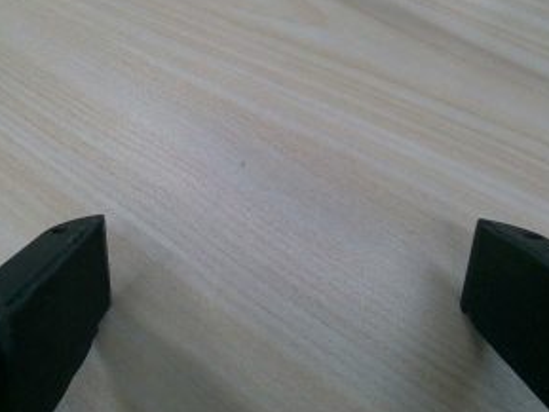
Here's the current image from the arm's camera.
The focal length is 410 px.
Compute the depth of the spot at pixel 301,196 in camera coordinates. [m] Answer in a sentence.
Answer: The estimated depth of the spot at pixel 301,196 from the camera is 0.114m.
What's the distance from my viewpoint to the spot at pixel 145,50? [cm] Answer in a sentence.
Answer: In camera coordinates, the spot at pixel 145,50 has a depth of 13.7cm.
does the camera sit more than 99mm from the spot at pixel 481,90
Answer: yep
